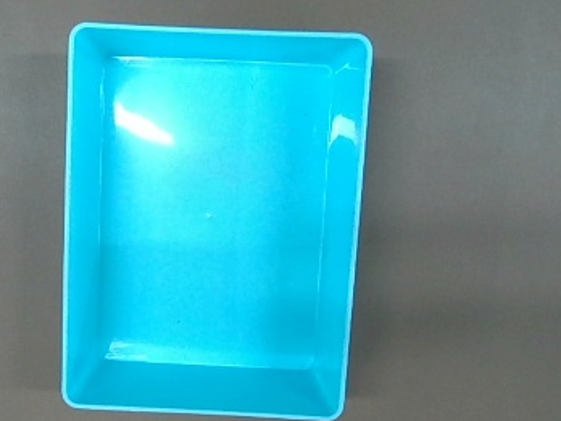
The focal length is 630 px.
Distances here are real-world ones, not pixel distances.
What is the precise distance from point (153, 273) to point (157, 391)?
117 millimetres

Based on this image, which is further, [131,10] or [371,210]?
[371,210]

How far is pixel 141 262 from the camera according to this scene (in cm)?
60.8

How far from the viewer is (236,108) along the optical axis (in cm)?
60.5

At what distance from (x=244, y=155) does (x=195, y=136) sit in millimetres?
50

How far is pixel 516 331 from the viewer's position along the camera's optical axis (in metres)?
0.656

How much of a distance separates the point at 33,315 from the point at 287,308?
10.09 inches

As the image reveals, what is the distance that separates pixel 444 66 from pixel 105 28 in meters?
0.322

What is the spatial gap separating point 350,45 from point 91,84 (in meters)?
0.227

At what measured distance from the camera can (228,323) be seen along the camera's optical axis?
623 millimetres

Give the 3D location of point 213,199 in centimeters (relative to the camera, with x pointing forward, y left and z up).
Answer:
(61.0, 6.6, 1.1)

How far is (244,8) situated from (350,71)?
125 millimetres

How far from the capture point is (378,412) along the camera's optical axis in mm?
648

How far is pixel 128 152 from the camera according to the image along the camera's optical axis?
59.7cm

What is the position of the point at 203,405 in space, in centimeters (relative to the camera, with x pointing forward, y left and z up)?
(53.7, 6.7, -17.1)

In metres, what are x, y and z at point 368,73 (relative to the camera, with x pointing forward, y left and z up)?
(0.513, -0.068, 0.108)

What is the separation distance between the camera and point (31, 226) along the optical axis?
59.2 centimetres

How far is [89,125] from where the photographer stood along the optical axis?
54.6cm

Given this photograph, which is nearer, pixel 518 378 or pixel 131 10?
pixel 131 10

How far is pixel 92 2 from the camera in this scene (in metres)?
0.581
